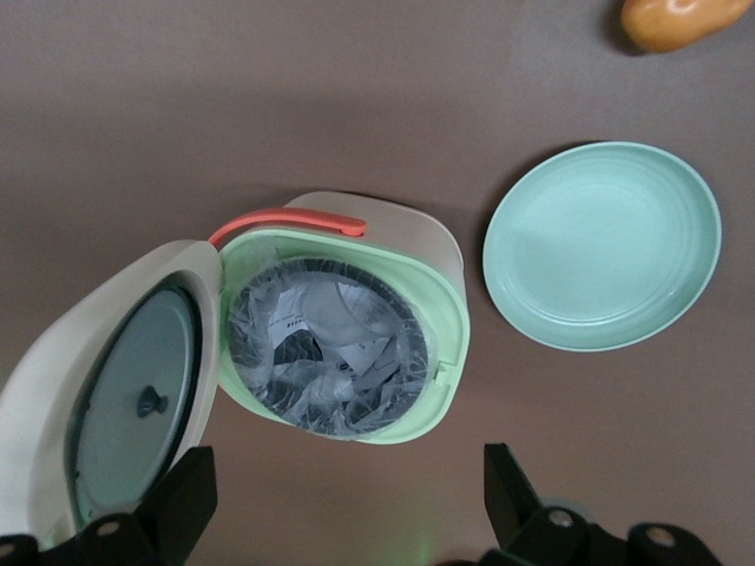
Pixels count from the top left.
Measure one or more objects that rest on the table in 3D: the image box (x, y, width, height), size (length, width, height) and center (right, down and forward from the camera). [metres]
- light green plate: [484, 142, 238, 209], [0.195, 0.193, 0.021], [0.200, -0.029, 0.419] m

